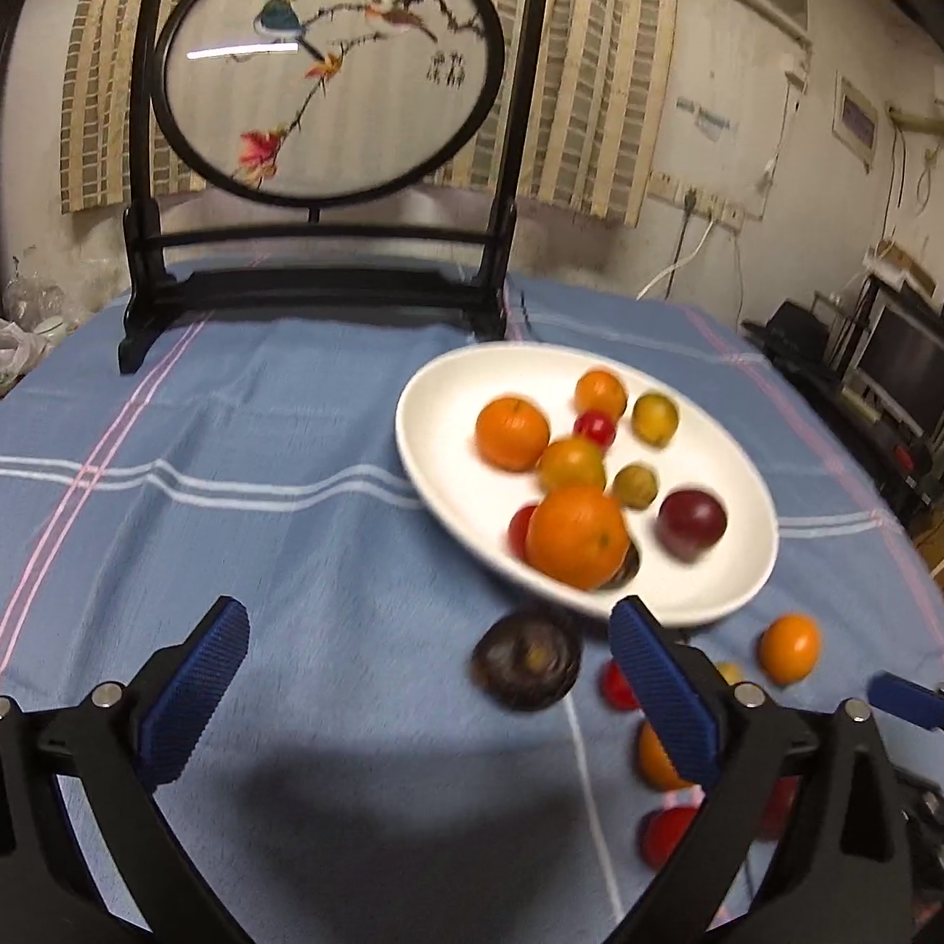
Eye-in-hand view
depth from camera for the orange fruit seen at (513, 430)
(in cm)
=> 24.8 cm
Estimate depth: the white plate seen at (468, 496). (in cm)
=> 24.9 cm
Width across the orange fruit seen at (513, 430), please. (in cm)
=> 4.3 cm
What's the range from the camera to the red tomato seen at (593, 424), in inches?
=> 11.0 in
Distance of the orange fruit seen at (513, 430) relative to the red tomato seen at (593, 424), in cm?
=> 6.9 cm
